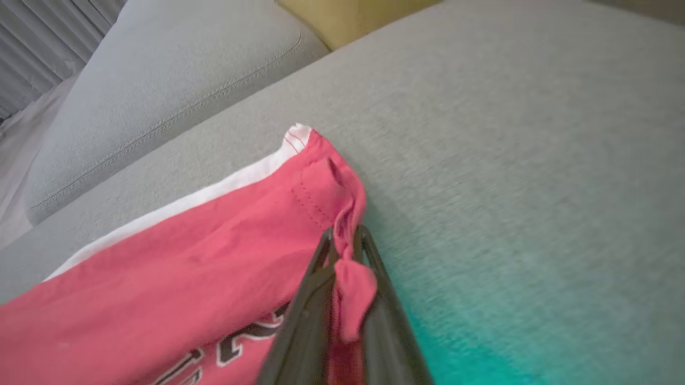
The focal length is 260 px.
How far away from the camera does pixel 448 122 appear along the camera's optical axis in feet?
0.478

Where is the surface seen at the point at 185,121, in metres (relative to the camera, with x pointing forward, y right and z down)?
(0.370, -0.223, -0.132)

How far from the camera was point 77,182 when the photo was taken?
367 millimetres

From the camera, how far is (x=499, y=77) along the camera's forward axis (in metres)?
0.156

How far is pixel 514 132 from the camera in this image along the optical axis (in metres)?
0.130

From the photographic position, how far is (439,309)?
0.096 meters

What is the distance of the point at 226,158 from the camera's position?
0.185 m

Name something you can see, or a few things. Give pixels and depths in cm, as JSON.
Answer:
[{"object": "folded red-and-white garment", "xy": [188, 257], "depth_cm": 13.2}]

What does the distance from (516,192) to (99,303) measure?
20.7 cm

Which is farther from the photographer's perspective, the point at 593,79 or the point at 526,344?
the point at 593,79

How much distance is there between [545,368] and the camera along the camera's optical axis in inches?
3.13

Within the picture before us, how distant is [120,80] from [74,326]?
49.0cm

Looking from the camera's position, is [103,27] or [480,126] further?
[103,27]

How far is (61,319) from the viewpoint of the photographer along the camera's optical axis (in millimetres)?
130

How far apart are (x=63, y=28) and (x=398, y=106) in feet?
12.393

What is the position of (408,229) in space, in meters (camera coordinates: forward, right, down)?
(0.116, 0.029, 0.007)

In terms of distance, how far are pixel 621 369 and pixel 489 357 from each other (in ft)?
0.122

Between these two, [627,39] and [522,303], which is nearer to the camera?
[522,303]
